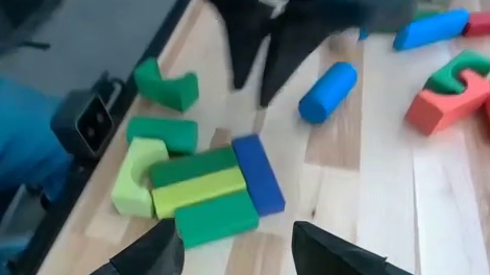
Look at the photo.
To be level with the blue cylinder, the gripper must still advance 0.219 metres.
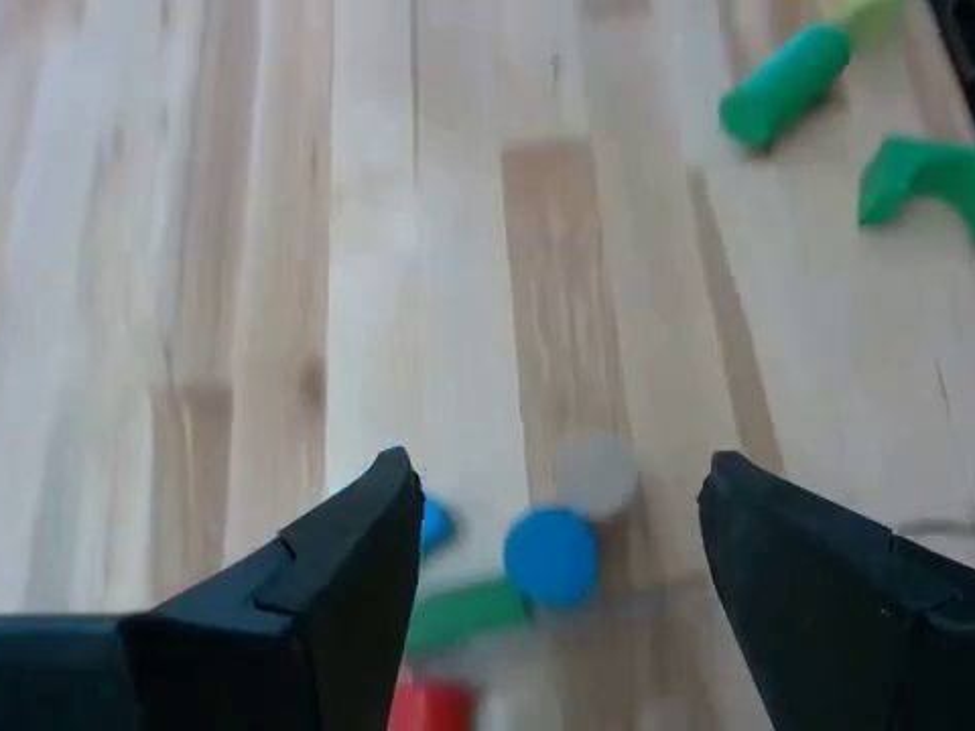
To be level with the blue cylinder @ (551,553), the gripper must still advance 0.078 metres.
